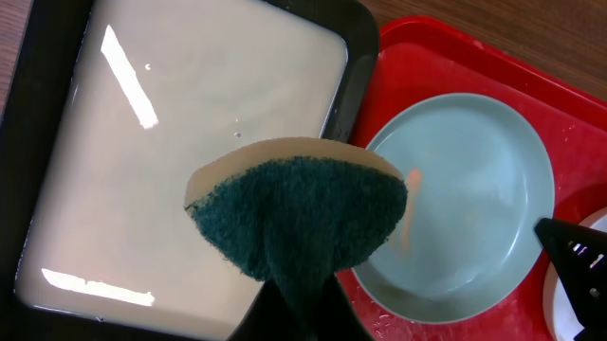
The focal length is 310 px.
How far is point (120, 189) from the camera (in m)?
0.213
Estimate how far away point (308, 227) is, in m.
0.078
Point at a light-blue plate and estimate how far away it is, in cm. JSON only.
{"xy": [460, 136], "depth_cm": 25.1}
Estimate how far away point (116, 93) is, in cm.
20.4
